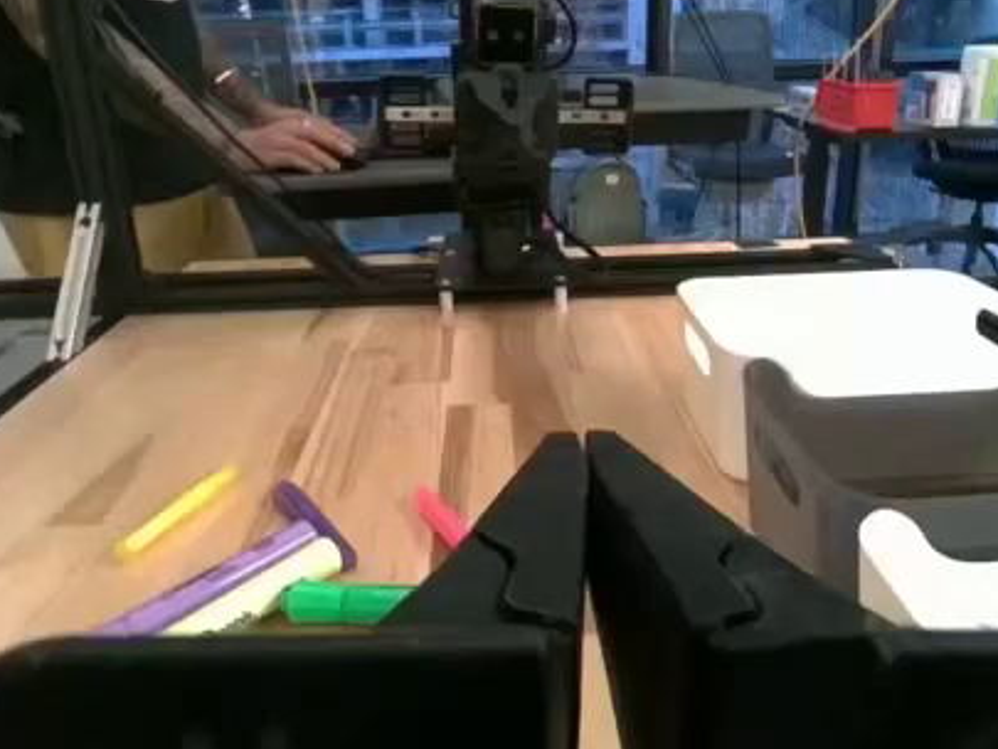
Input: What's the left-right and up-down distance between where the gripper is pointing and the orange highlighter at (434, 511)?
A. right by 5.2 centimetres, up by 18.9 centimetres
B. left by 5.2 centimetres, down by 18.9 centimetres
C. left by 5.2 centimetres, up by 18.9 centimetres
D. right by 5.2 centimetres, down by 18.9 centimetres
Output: B
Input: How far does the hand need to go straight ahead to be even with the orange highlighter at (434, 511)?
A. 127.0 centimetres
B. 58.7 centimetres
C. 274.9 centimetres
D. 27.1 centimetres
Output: D
